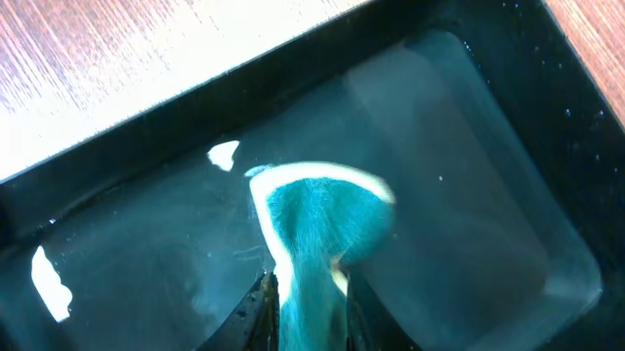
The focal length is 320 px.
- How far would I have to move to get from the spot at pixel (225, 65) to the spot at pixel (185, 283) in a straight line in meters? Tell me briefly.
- My estimate is 0.105 m.
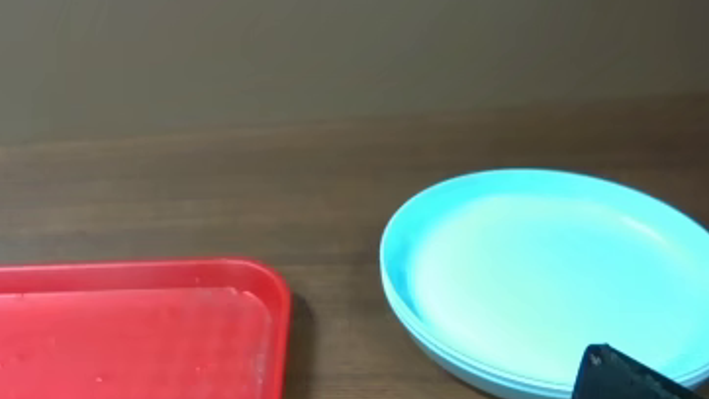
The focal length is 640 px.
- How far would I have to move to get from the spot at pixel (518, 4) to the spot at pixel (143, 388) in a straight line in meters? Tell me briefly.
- My estimate is 0.439 m.
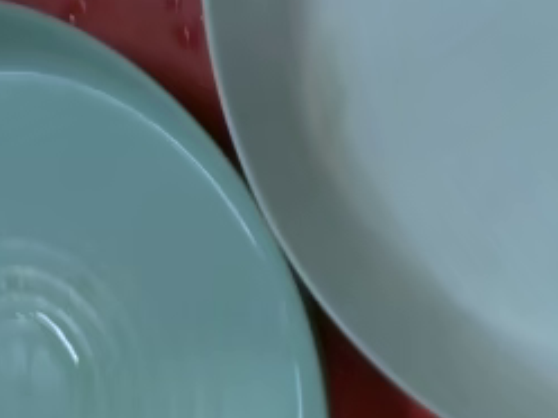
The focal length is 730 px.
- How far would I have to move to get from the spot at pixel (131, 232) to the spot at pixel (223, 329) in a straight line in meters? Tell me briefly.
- My estimate is 0.032 m.
